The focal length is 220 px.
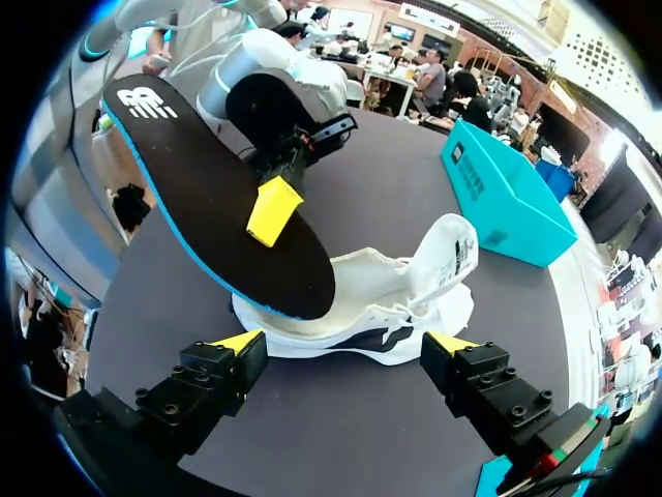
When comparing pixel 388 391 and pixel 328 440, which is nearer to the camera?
pixel 328 440

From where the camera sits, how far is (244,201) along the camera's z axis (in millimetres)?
123

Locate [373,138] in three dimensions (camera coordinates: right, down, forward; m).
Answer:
(0.082, -0.335, 0.561)

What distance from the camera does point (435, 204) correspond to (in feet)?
1.423

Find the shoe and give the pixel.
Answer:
[398, 300]

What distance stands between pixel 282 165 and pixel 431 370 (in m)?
0.154

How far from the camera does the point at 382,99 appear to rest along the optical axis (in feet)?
7.467

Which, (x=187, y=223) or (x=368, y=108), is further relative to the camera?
(x=368, y=108)

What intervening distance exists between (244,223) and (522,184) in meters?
0.786

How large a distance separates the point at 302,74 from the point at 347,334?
0.314 meters

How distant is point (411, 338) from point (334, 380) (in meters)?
0.101

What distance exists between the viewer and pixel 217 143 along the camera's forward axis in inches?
4.40

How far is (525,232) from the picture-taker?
322 mm

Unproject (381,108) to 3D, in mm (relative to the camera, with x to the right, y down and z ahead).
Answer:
(459, -1883, 2323)

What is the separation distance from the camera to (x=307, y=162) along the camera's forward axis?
17.1 cm

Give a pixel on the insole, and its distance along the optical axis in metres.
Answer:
(208, 198), 0.099 metres

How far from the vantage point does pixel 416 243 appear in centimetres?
36.0

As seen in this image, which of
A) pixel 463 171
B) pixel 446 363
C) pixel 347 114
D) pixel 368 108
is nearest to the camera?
pixel 446 363

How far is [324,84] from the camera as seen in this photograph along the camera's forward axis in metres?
0.200
